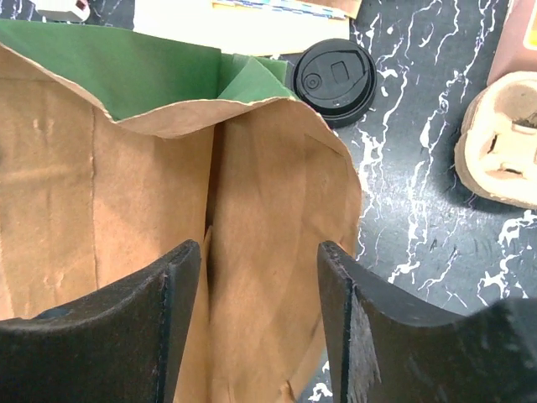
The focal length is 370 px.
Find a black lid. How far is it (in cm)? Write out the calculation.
Position in the image: (335, 67)
Endpoints: (307, 50), (368, 108)
Size in the image = sqrt((368 - 307)**2 + (108 - 50)**2) = 84 px
Actual size ~ 8.6 cm
Distance from the camera = focal length * actual size / size in the image = 370 * 8.6 / 84 = 37.9 cm
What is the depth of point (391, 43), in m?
0.391
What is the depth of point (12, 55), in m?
0.121
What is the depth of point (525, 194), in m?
0.291
